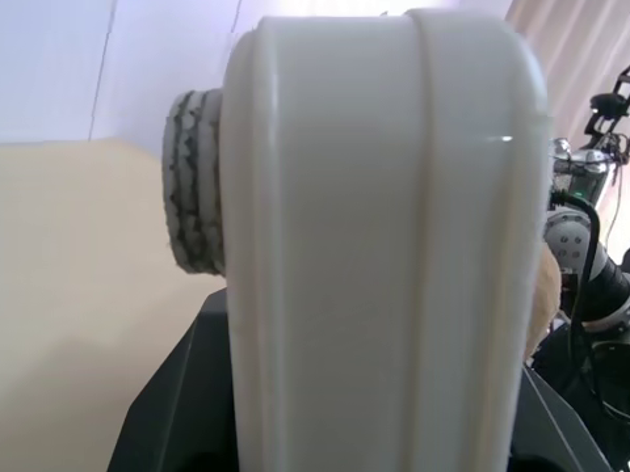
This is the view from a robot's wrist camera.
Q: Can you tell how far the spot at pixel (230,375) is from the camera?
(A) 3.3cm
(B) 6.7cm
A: B
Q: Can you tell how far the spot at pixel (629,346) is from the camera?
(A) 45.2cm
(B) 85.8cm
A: A
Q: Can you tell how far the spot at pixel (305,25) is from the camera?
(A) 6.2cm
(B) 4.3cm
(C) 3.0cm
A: A
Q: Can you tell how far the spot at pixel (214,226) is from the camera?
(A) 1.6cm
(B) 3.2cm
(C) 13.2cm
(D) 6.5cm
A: D
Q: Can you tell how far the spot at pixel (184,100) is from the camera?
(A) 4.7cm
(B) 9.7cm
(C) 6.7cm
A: C
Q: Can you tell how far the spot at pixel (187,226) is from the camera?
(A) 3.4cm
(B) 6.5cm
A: B
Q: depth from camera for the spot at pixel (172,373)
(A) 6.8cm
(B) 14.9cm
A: A
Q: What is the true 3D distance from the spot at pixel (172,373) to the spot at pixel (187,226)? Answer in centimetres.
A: 2.0cm.
